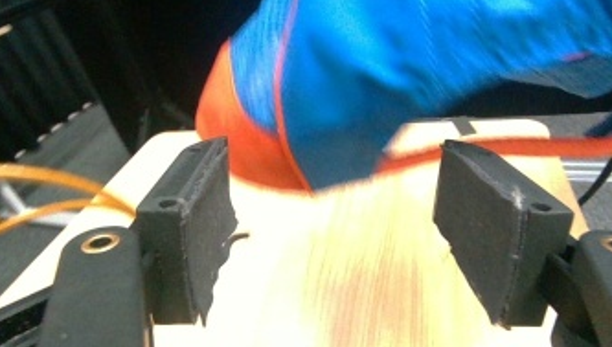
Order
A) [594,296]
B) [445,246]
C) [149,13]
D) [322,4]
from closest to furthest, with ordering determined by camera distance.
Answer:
[594,296] → [322,4] → [445,246] → [149,13]

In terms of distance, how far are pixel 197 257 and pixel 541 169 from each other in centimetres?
45.7

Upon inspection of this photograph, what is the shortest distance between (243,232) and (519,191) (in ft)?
1.309

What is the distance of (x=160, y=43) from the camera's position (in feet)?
4.571

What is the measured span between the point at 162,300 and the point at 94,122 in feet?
8.447

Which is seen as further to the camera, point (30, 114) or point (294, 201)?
point (30, 114)

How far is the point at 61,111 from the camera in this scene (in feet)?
7.558

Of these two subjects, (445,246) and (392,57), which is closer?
(392,57)

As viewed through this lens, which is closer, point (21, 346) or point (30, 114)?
point (21, 346)

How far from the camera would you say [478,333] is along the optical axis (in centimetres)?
31.5

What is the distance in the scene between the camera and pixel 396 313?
0.342m

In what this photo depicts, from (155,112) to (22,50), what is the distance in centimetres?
111.0

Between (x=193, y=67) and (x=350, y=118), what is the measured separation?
144.3 centimetres

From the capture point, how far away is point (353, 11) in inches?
4.45

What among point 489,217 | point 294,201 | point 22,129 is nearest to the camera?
point 489,217

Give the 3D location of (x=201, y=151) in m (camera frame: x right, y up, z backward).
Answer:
(-0.026, 0.006, -0.099)

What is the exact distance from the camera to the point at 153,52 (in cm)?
142.5

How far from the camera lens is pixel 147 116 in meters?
1.545

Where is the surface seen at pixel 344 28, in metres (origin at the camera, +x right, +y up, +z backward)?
(0.011, 0.042, -0.114)

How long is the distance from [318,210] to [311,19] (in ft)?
1.172

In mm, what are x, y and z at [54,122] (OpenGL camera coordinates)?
(-1470, 301, -2275)

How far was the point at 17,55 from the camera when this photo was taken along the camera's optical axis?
202.3 centimetres

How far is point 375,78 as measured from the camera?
11.7 centimetres
